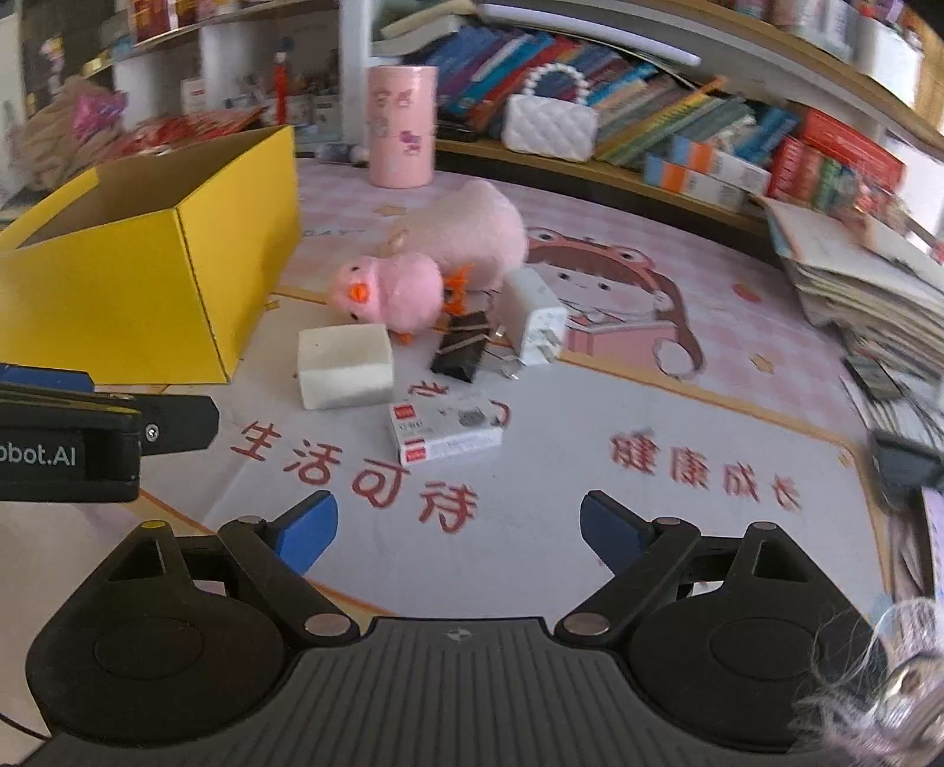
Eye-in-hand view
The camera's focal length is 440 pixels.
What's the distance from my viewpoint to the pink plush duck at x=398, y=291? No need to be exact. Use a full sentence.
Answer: The range from the camera to the pink plush duck at x=398, y=291 is 10 inches.
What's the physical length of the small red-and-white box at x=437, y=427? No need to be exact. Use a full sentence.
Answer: The true length of the small red-and-white box at x=437, y=427, not its pixel size, is 2 inches.
